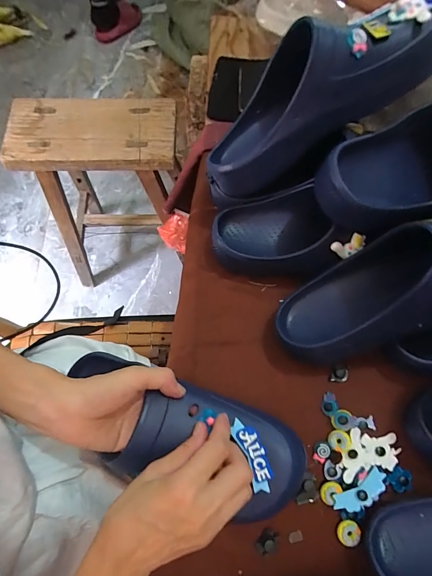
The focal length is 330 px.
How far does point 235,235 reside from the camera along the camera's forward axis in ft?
1.414

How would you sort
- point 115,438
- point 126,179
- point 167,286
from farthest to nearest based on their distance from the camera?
point 126,179 → point 167,286 → point 115,438

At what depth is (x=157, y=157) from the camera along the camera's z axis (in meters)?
0.700

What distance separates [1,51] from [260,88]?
6.532ft

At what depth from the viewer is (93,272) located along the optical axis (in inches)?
46.96

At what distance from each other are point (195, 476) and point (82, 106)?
79.0cm

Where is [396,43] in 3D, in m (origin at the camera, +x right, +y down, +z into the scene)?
(0.177, -0.237, 0.353)

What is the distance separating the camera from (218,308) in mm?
429

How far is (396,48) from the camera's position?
0.353m

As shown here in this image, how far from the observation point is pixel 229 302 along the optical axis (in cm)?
43.1

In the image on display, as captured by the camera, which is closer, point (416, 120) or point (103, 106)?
point (416, 120)

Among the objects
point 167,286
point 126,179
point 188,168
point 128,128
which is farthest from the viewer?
point 126,179

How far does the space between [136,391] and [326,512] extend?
0.818 ft

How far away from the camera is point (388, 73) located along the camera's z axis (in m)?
0.360

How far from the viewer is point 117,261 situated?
1198 mm

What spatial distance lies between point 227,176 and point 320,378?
26.0cm

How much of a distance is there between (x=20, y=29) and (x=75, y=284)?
1465mm

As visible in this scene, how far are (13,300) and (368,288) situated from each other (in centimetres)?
122.5

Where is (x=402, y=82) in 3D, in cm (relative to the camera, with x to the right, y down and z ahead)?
(19.4, -21.0, 37.0)

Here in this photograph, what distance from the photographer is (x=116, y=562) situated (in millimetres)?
218

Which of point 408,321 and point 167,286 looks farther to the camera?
point 167,286

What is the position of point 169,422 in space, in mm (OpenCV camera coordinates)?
(-45, 128, 301)

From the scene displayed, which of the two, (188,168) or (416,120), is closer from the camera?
(416,120)
